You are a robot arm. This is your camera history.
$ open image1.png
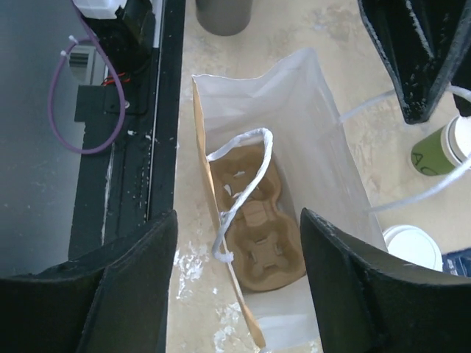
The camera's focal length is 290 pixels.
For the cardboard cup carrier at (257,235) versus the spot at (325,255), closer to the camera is the spot at (325,255).
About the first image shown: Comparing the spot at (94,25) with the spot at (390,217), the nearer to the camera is the spot at (94,25).
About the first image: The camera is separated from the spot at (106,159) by 469 mm.
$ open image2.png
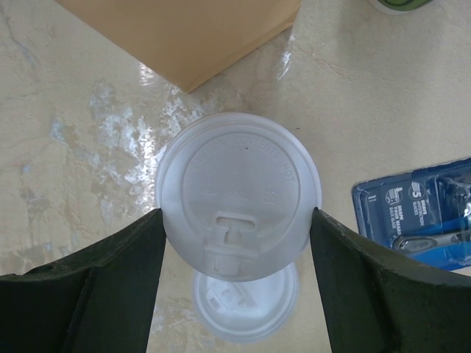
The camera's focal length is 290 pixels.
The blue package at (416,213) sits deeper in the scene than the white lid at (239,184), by 124 mm.
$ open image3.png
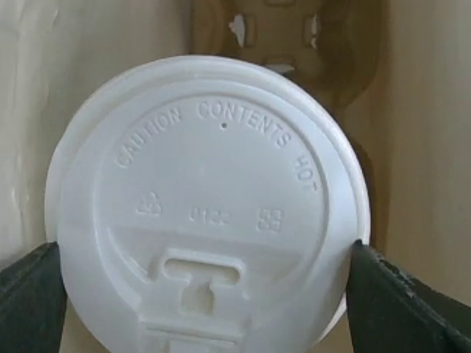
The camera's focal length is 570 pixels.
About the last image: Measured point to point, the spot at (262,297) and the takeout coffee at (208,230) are 22 mm apart.
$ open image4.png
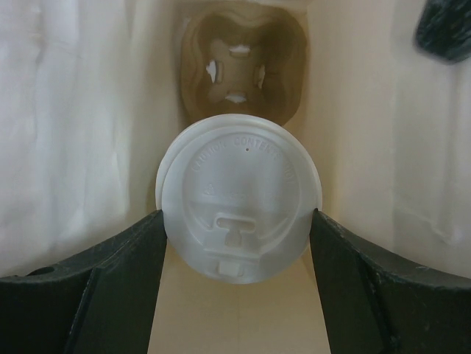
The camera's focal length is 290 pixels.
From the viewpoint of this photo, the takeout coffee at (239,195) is 142 mm away.
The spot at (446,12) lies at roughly 65 mm from the camera.
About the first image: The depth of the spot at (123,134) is 481 mm.
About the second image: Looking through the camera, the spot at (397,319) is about 65 mm away.
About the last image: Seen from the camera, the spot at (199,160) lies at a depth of 139 mm.
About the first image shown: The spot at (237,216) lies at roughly 424 mm from the camera.
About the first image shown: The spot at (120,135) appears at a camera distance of 479 mm.
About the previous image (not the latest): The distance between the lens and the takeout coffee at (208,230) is 142 mm.
